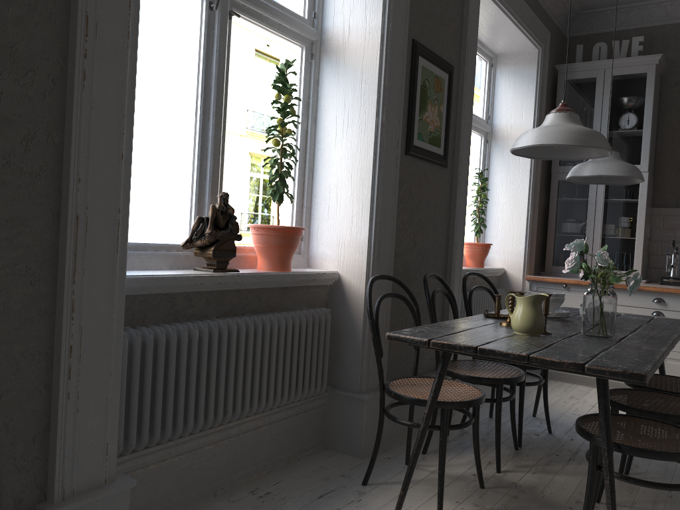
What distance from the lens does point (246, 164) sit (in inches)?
303

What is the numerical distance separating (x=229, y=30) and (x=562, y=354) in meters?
1.91

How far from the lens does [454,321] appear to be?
8.71 feet

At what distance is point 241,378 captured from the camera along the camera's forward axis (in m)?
2.36

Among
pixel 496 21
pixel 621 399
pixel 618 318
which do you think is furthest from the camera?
pixel 496 21

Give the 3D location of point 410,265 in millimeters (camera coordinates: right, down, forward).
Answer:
(249, 57, 3283)

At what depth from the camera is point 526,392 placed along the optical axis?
4.42m

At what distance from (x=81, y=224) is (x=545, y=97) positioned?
14.5 ft

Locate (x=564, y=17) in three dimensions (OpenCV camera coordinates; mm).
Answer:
(1843, -2202, 5455)

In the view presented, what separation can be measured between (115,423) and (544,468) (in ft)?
6.80

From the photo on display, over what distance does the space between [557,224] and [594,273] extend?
2.99 metres

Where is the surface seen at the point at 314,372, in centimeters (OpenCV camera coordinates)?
(-24, 55, 278)

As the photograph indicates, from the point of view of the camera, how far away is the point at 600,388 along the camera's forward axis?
1.96m

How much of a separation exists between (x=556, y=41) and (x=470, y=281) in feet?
8.19

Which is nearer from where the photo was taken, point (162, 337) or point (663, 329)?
point (162, 337)

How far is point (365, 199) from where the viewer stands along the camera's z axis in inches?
114

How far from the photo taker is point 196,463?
2.31m

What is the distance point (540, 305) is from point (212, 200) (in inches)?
56.5

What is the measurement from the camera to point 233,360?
7.60ft

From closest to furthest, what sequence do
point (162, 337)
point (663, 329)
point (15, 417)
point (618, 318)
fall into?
point (15, 417), point (162, 337), point (663, 329), point (618, 318)

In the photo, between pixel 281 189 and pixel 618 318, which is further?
pixel 618 318

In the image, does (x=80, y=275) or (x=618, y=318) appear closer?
(x=80, y=275)

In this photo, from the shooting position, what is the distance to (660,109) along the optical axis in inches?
206
